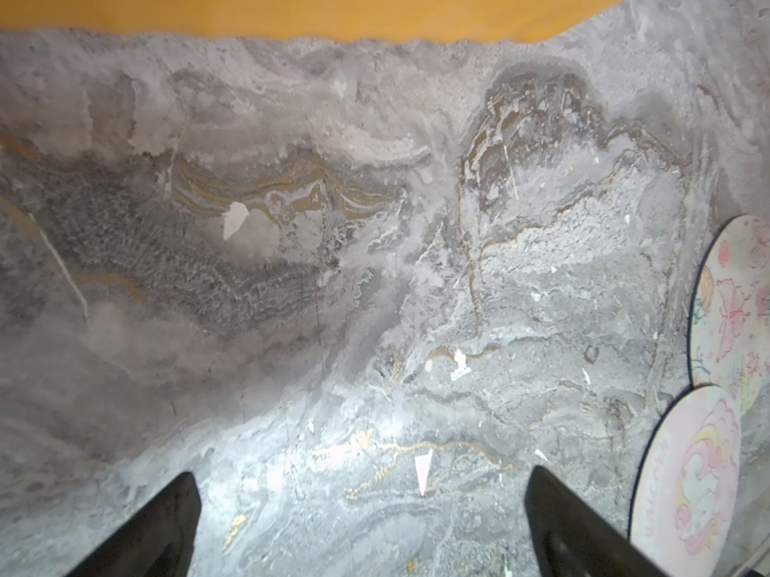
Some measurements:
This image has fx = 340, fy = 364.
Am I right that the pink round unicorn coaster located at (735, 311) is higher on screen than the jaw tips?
yes
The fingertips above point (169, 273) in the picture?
no
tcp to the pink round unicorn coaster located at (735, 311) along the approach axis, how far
185 mm
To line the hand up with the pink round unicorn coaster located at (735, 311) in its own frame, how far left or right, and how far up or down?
313 mm right, 59 mm down
